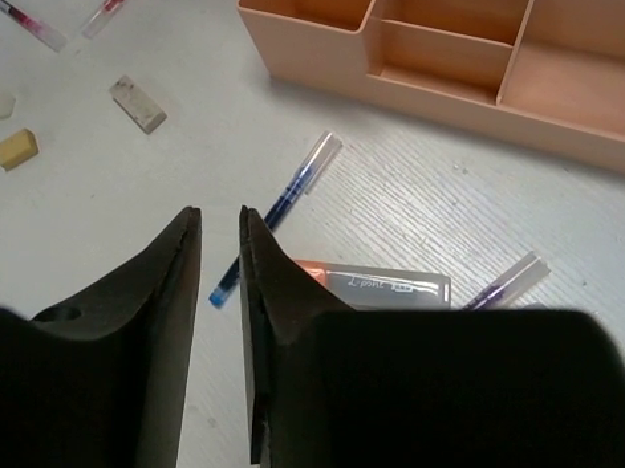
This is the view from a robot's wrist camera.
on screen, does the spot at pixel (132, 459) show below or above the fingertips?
The spot at pixel (132, 459) appears below the fingertips in the 2D image.
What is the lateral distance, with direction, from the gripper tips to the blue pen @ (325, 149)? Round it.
Around 6 cm to the right.
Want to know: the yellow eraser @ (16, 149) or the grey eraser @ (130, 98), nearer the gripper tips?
The answer is the grey eraser.
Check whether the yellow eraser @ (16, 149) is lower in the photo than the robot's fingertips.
No.
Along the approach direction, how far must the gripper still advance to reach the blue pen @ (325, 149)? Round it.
I'd say 16 cm.
